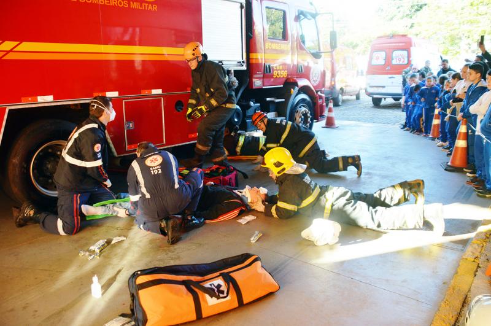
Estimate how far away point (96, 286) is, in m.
3.186
